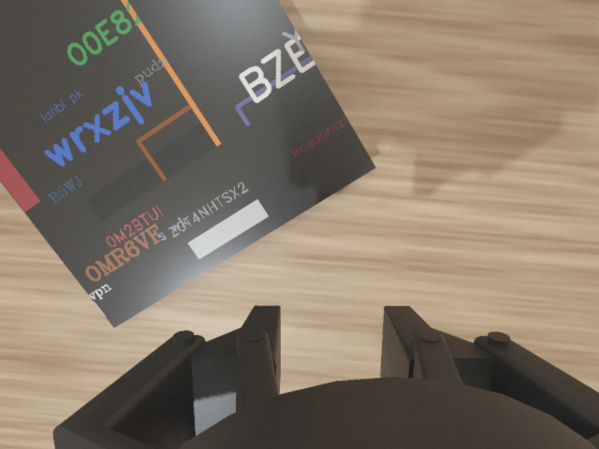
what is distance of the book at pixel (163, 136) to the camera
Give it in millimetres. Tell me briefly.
The z-distance from the camera to the book at pixel (163, 136) is 171 mm.

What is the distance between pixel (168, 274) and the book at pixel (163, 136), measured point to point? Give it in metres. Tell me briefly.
The distance from pixel (168, 274) to the book at pixel (163, 136) is 0.060 m.

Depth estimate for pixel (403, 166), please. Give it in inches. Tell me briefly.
Pixel (403, 166) has a depth from the camera of 7.2 in.

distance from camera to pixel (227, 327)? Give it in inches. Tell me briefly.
From where the picture was taken, pixel (227, 327) is about 7.9 in away.

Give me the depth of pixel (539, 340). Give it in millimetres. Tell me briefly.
Pixel (539, 340) appears at a camera distance of 199 mm.

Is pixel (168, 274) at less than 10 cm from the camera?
Nope.

